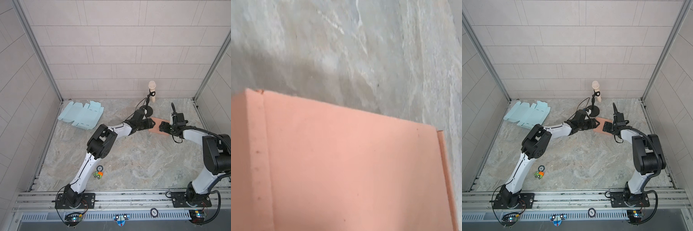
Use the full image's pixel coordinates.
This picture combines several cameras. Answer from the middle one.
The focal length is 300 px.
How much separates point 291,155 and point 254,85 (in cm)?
6.1

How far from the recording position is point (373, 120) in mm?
146

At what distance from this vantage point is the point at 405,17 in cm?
31.4

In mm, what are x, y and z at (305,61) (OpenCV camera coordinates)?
(-26, -29, 182)

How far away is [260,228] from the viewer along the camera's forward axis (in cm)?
8.5

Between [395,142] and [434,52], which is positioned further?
[434,52]

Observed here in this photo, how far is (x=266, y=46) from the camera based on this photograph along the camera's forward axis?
160mm

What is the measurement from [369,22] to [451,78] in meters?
0.168

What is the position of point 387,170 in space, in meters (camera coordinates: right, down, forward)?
(0.018, 0.025, 0.145)

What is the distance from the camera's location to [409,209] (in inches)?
6.03

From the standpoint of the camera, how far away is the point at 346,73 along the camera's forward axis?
213 millimetres

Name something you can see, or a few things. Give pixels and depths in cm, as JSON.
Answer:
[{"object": "pink box", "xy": [342, 200], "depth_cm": 11.5}]

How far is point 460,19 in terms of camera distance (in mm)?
496

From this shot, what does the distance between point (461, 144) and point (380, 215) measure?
0.839 ft

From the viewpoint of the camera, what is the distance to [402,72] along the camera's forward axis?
281 millimetres

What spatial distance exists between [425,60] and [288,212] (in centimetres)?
26.8
